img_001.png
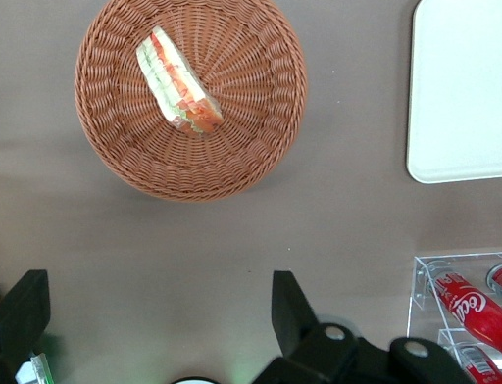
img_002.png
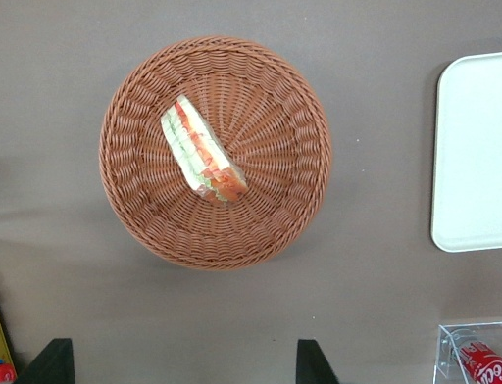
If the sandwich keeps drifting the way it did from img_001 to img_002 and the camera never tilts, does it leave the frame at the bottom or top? Bottom.
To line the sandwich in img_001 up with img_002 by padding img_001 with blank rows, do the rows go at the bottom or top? Top.
